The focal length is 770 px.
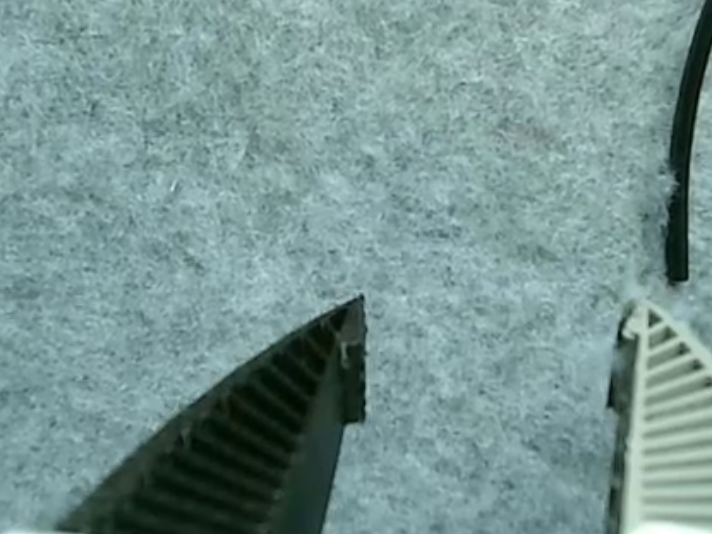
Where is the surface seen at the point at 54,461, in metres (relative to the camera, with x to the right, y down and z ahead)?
(-0.064, 0.041, 0.174)

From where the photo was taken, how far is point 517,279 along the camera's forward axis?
6.32 inches

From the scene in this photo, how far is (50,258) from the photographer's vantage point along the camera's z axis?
0.17m

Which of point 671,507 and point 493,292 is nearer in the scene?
point 671,507

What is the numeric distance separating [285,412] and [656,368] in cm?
5.1

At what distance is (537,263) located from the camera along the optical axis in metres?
0.16

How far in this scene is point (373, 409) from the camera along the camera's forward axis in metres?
0.17

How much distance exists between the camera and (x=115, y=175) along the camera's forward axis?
6.67 inches

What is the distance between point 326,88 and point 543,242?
2.21 inches

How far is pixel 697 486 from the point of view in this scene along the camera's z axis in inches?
3.34

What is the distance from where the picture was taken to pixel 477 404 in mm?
163

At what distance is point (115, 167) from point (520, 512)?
0.368ft

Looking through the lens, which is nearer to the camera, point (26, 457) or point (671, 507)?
point (671, 507)

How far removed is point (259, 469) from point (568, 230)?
0.296ft

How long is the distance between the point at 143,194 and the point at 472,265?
0.07m

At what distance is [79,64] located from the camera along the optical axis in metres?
0.17

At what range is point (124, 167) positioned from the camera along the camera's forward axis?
0.555 ft

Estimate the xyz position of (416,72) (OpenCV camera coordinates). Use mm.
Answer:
(13, -41, 161)

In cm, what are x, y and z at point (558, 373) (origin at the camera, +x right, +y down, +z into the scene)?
(4.2, 2.2, 16.0)

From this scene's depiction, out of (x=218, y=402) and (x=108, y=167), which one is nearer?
(x=218, y=402)

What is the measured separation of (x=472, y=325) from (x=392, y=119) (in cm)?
4.7
